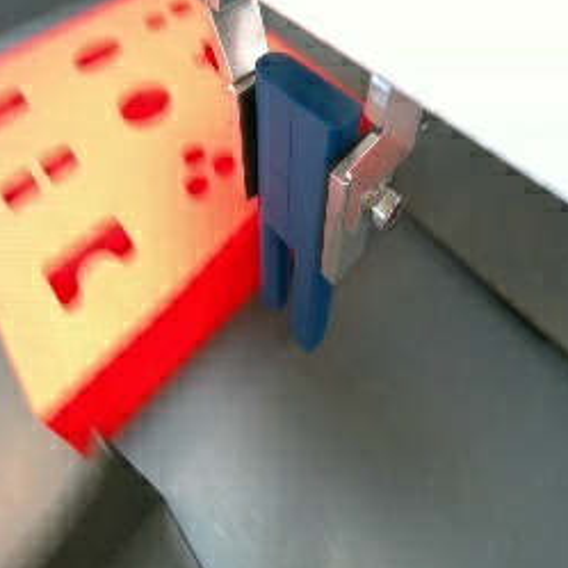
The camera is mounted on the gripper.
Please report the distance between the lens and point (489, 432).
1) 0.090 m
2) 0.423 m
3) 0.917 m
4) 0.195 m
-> 4) 0.195 m
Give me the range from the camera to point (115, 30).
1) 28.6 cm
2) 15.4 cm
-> 1) 28.6 cm
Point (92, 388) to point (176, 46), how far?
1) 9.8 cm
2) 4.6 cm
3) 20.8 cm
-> 3) 20.8 cm
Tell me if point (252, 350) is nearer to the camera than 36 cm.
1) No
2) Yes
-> 2) Yes
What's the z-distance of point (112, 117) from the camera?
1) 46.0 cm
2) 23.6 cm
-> 2) 23.6 cm
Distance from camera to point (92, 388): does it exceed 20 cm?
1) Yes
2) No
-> 2) No
